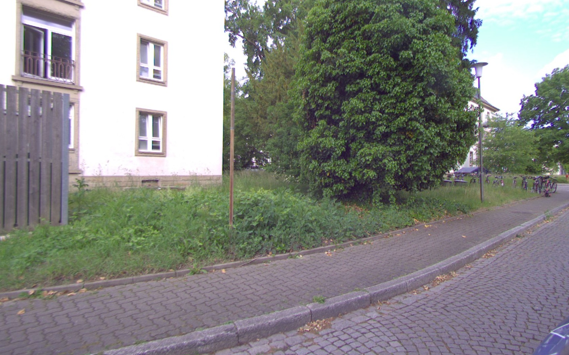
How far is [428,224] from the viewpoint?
8.41 metres

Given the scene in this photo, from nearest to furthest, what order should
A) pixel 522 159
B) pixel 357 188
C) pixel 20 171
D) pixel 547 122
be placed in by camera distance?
pixel 20 171, pixel 357 188, pixel 522 159, pixel 547 122

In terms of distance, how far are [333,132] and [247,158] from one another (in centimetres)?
4073

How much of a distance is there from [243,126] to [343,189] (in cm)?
2337

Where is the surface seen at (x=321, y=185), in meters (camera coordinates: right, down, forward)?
(1.05, 0.22, 9.53)

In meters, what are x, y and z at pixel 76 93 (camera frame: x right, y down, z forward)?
(-8.94, -3.51, 14.54)

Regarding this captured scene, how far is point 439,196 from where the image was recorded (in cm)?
1318

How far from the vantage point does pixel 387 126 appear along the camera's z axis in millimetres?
8560

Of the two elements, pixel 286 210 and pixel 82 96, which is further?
pixel 82 96

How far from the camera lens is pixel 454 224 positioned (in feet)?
28.4

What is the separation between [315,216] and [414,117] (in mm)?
3819

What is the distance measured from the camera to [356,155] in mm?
8882

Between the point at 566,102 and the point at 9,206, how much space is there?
216 feet

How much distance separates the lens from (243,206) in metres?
6.46

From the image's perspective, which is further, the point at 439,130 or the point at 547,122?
the point at 547,122

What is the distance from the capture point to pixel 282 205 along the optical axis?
6.84 m

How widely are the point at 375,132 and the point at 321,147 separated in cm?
145

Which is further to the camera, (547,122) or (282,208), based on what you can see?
(547,122)

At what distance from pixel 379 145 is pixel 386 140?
0.33 m

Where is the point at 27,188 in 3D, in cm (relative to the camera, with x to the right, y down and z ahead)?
(-447, 18, 594)

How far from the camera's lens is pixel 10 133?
5.76 meters

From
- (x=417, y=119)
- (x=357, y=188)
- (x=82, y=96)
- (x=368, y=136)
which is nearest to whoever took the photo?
(x=417, y=119)

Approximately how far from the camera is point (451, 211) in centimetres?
1015
